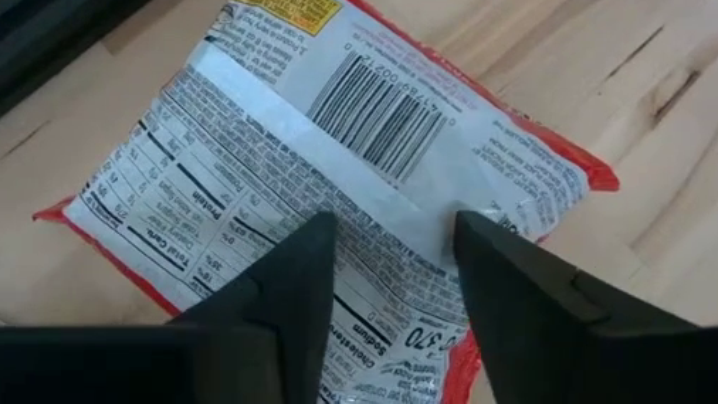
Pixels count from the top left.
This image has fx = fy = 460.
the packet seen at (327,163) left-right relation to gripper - Left.
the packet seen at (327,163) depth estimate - 0.10 m.
